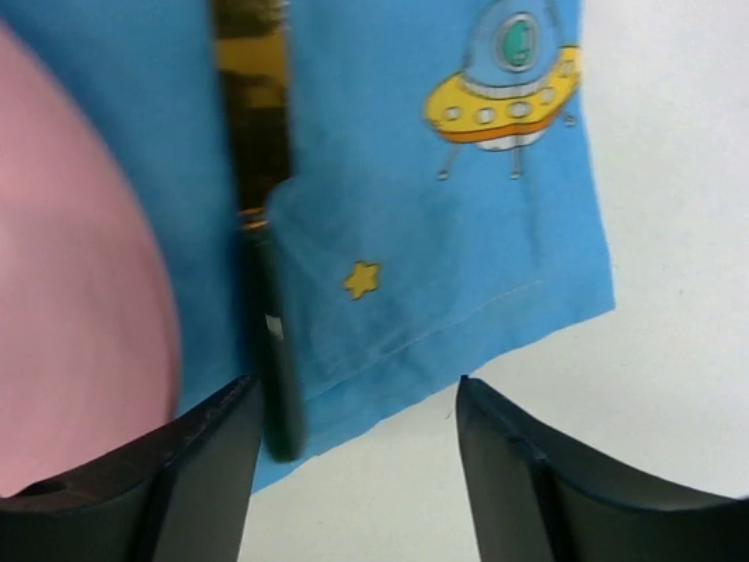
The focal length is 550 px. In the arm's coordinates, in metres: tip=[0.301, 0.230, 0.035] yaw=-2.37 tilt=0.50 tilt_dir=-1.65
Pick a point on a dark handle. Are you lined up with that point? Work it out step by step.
Dark handle: pixel (264, 303)
Spot straight below the gripper: (322, 335)
Offset right in the picture ≈ -0.019 m
Offset up in the picture ≈ 0.018 m
Picture right, in the arm's axes = (cos(yaw), sin(yaw)) = (cos(-2.37), sin(-2.37)) = (-0.717, -0.697)
Picture up, in the arm's axes = (-sin(yaw), cos(yaw)) = (0.697, -0.717)
Move = offset right × picture right + offset up × picture up = -0.019 × (-0.717, -0.697) + 0.018 × (0.697, -0.717) = (0.026, 0.000) m
Target = tip + move = (0.301, 0.230) + (0.026, 0.000) = (0.327, 0.230) m
Distance to move = √(0.026² + 0.000²) = 0.026 m
Lined up (within 0.02 m)? 0.026 ≥ 0.02, so no
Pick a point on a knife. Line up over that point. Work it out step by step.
Knife: pixel (247, 7)
Spot straight below the gripper: (322, 335)
Offset right in the picture ≈ -0.015 m
Offset up in the picture ≈ 0.090 m
Picture right, in the arm's axes = (cos(yaw), sin(yaw)) = (cos(-2.37), sin(-2.37)) = (-0.717, -0.697)
Picture up, in the arm's axes = (-sin(yaw), cos(yaw)) = (0.697, -0.717)
Move = offset right × picture right + offset up × picture up = -0.015 × (-0.717, -0.697) + 0.090 × (0.697, -0.717) = (0.073, -0.054) m
Target = tip + move = (0.301, 0.230) + (0.073, -0.054) = (0.374, 0.176) m
Distance to move = √(0.073² + (-0.054)²) = 0.091 m
Lined up to begin with (within 0.02 m)? 0.091 ≥ 0.02, so no
